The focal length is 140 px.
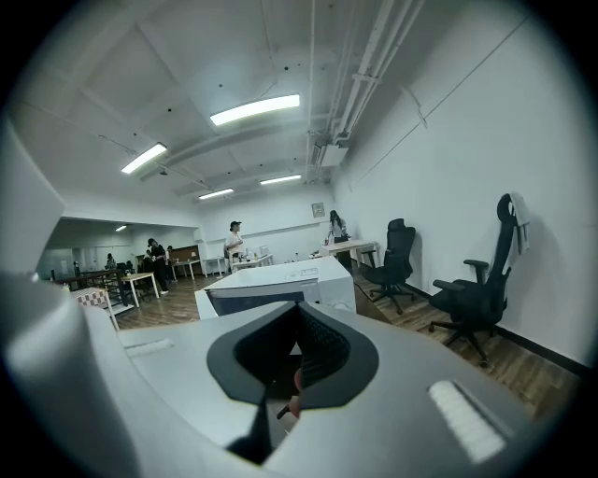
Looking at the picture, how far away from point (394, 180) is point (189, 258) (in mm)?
6915

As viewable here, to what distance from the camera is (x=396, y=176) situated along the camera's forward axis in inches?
68.39

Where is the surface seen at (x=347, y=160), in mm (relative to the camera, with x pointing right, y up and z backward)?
(1217, 1927, -3281)

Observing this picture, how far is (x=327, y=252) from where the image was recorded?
2636mm

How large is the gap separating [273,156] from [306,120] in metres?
1.380

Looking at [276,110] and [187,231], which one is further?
[187,231]

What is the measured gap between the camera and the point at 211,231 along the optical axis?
5092 millimetres

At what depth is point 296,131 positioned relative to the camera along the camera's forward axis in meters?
2.557

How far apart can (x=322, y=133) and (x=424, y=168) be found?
211.5 centimetres

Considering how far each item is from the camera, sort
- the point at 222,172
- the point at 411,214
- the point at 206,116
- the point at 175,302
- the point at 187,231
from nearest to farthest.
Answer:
the point at 411,214 < the point at 206,116 < the point at 175,302 < the point at 222,172 < the point at 187,231

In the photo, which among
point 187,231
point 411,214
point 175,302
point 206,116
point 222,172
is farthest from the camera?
point 187,231

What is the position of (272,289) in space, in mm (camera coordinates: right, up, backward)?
(-68, -138, -341)

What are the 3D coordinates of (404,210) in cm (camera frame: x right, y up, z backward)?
(148.3, 35.2, -173.2)

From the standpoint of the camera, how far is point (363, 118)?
206.7 centimetres

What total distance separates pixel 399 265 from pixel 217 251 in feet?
19.177

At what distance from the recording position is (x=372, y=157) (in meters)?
2.215

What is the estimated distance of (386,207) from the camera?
2.154 m

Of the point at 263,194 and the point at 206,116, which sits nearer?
the point at 206,116

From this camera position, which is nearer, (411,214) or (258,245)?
(411,214)

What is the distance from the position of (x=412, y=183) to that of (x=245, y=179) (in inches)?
166.67

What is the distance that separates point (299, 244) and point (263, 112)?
406.5 centimetres

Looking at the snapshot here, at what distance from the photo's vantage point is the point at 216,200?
503.9 centimetres

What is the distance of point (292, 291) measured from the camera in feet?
1.117
